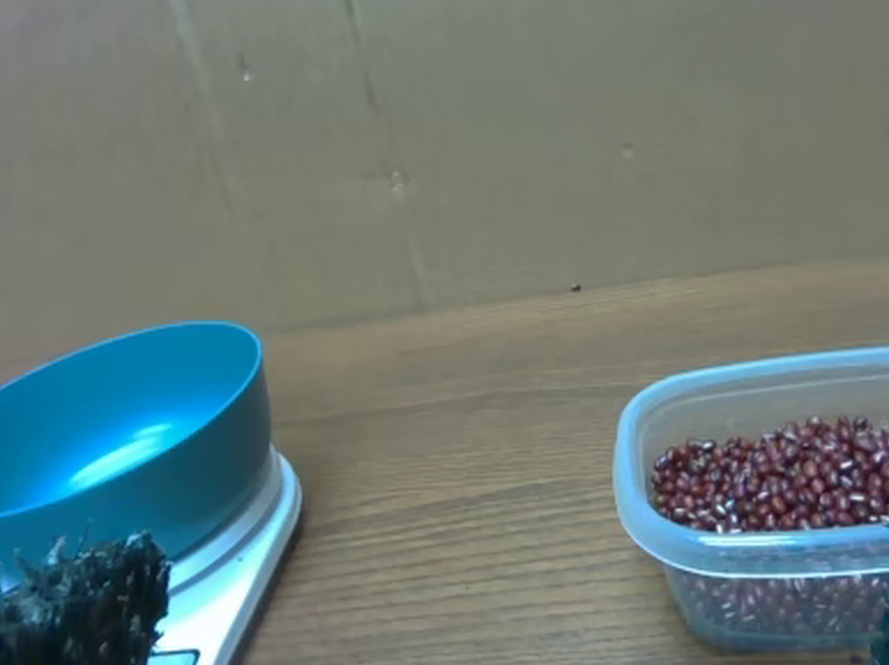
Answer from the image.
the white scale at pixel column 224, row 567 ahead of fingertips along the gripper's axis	202 millimetres
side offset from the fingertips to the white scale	Left: 150 millimetres
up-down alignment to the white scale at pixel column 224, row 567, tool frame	Down: 192 millimetres
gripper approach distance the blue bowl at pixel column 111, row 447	286 millimetres
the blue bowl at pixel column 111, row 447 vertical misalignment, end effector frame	Down: 183 millimetres
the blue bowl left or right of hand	Left
